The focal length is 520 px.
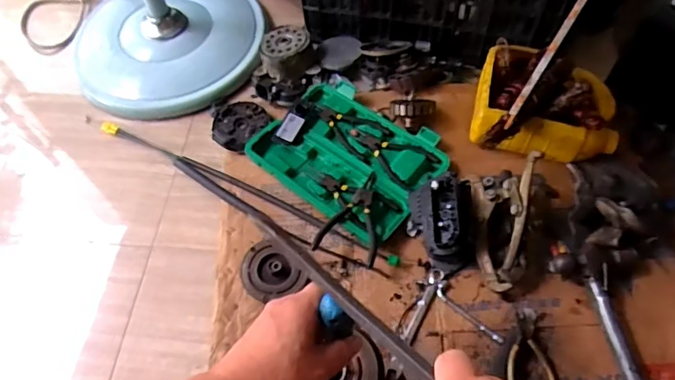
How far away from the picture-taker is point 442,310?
75.6 cm

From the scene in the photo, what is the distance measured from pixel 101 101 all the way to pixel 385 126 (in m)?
0.582

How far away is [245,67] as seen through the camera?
104.2 centimetres

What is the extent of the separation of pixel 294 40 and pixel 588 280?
2.217 ft

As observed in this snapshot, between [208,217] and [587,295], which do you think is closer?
[587,295]

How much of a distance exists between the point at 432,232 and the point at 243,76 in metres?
0.521

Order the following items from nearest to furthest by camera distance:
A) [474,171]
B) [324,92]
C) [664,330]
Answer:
[664,330] → [474,171] → [324,92]

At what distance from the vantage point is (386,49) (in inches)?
38.71

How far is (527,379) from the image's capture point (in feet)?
2.313

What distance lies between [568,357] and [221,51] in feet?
2.811

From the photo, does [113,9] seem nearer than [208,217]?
No

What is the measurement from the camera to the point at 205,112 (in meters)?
1.010

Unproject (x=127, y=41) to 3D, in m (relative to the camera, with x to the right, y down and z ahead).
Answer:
(-0.448, -0.317, 1.096)

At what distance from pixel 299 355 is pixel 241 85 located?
2.484 feet

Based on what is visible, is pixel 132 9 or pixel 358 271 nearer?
pixel 358 271

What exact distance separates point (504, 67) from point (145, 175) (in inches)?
25.74

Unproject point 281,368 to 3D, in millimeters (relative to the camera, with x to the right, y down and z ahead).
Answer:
(-40, 127, 367)

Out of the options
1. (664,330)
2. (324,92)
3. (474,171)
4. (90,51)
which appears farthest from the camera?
(90,51)

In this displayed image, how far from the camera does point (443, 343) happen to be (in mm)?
735

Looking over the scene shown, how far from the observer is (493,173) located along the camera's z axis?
0.863 metres

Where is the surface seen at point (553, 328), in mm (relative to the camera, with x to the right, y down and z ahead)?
(309, 198, 738)

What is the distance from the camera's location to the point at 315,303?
40.1 centimetres

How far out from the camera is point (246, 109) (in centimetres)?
97.5
